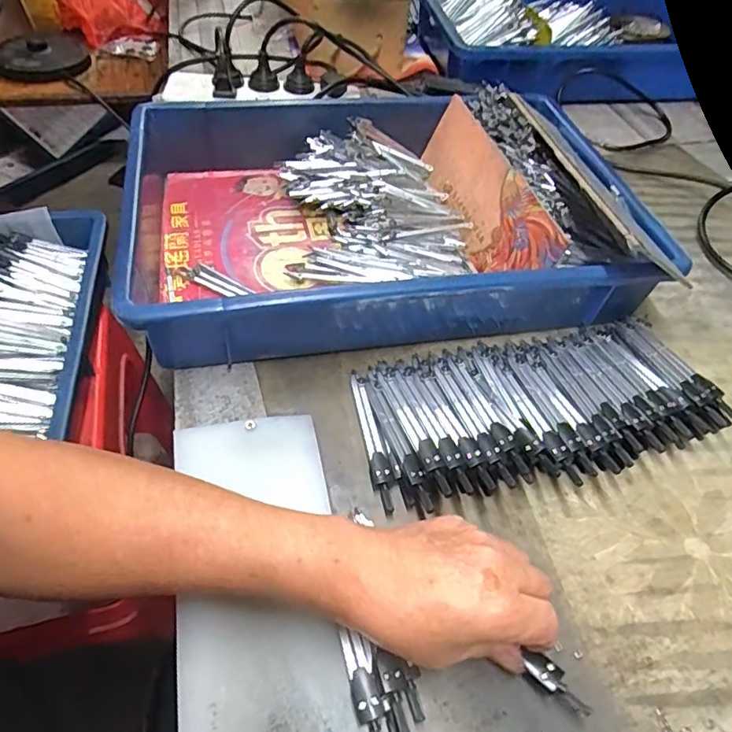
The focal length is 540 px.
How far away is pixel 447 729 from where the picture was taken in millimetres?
276

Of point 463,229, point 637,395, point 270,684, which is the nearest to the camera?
point 270,684

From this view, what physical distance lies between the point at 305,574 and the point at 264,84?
1.836 ft

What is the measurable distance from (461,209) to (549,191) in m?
0.093

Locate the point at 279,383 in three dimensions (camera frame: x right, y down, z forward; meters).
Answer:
(-0.065, 0.013, 0.403)

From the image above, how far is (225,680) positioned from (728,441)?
1.244 feet

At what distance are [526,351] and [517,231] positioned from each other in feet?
0.331

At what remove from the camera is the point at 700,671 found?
30.2cm

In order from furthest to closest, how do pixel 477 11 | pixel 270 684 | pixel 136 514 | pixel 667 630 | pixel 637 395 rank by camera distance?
pixel 477 11 > pixel 637 395 > pixel 667 630 > pixel 270 684 > pixel 136 514

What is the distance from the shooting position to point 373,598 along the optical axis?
25.0 cm

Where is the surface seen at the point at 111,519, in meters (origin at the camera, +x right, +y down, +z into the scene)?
(-0.114, 0.069, 0.241)

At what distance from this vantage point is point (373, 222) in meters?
0.485

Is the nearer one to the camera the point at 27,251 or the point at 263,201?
the point at 263,201

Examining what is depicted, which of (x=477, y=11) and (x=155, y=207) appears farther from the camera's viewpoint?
(x=477, y=11)

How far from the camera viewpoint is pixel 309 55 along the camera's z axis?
0.648m

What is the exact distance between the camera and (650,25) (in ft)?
2.630

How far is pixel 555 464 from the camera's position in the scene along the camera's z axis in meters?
0.346

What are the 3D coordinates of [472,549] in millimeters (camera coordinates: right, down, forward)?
(52, 90, 264)

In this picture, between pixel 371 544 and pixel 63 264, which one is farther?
pixel 63 264

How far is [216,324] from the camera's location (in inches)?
14.07

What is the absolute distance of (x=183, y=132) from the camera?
51.6 cm

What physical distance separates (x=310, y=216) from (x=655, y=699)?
17.69 inches

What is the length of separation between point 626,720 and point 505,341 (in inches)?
10.45
